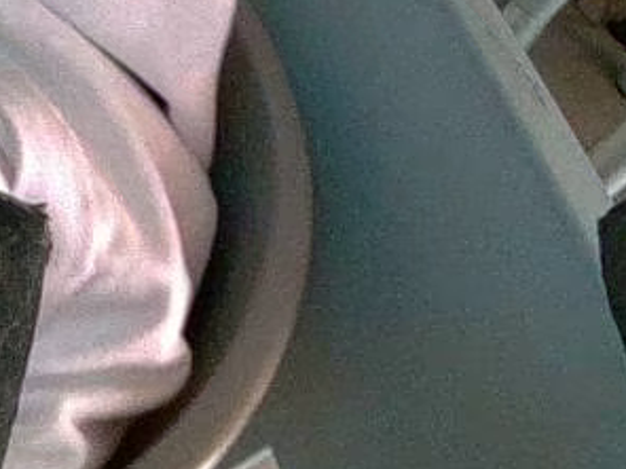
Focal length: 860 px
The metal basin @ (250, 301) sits 0.267m from the camera.
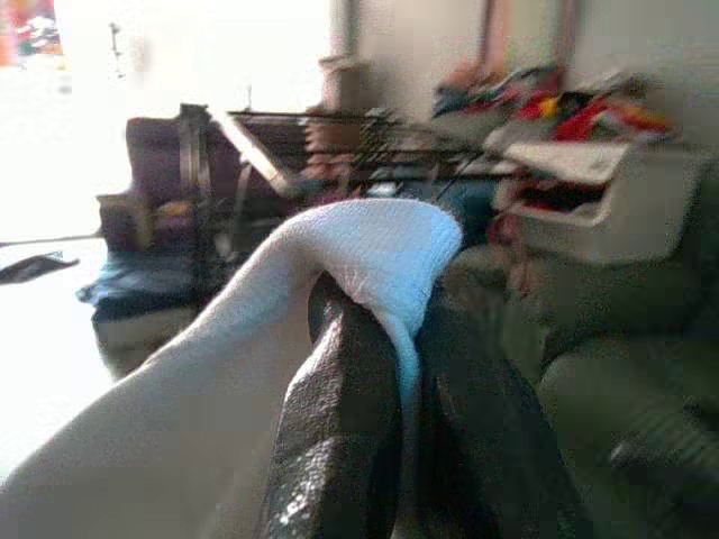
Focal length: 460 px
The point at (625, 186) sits 1.054m from the camera.
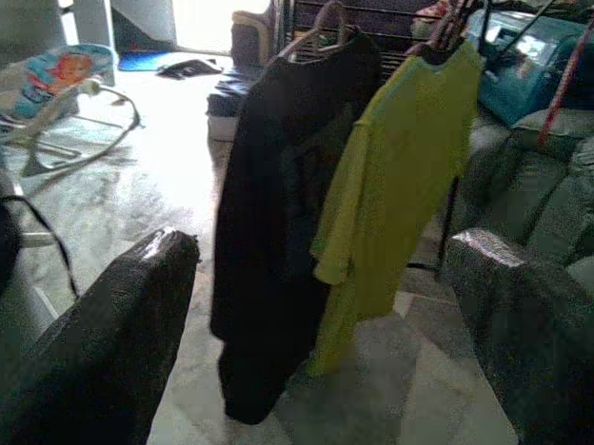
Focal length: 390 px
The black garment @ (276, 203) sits 0.502m from the camera.
